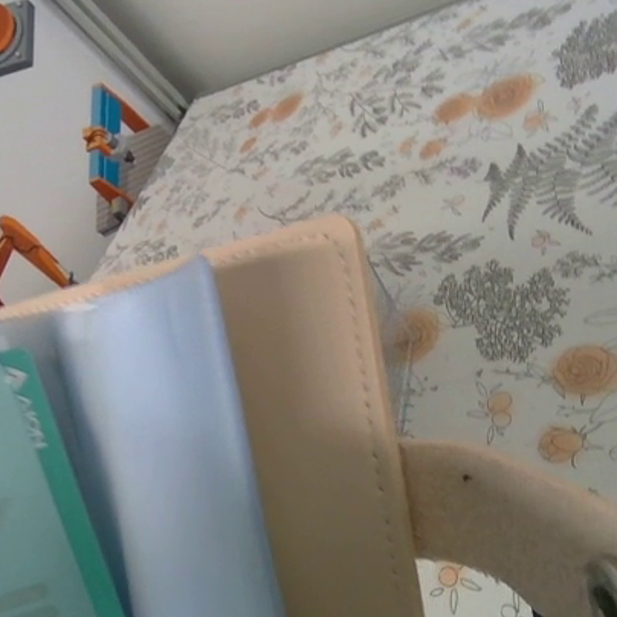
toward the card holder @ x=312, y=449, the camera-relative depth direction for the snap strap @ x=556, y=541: farther
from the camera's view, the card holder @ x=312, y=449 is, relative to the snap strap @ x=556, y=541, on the left.
